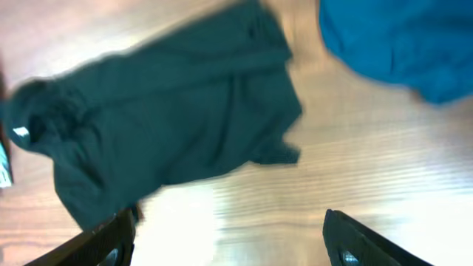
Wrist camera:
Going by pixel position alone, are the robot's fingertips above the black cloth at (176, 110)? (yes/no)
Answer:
No
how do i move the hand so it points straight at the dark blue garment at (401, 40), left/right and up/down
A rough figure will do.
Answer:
23 cm right, then 5 cm up
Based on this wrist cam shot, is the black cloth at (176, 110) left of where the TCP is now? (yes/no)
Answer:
Yes
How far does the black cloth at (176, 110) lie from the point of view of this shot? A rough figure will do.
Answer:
Roughly 44 cm
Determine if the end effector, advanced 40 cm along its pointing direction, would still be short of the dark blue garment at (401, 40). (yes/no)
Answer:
No
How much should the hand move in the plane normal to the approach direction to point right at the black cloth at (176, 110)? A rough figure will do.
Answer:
11 cm left, then 8 cm down
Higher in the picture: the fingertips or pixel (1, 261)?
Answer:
The fingertips
